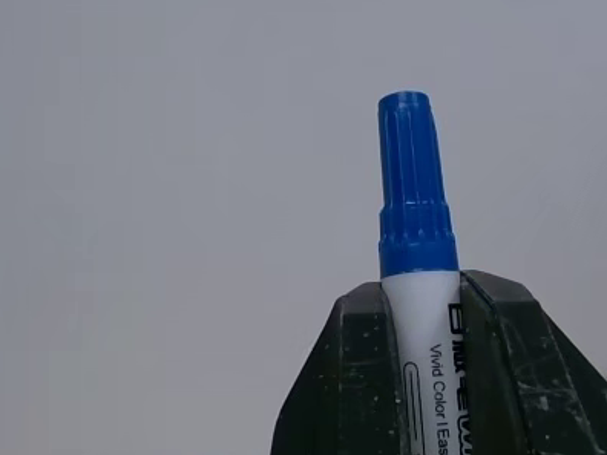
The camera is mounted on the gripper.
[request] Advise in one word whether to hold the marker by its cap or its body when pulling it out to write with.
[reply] Body
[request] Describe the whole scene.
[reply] A white marker with a blue cap is held upright between two dark gripper jaws. Black printing, including some English words, runs along the marker's body. The background is a plain, pale grey surface with nothing else on it.
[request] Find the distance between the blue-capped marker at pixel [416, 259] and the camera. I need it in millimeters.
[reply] 92 mm.
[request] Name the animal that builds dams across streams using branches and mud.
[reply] The beaver builds dams out of branches and mud.
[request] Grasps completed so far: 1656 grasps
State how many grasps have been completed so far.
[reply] 1656 grasps
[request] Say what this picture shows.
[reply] It shows a blue-capped white marker gripped between two dark jaws against a plain grey background.
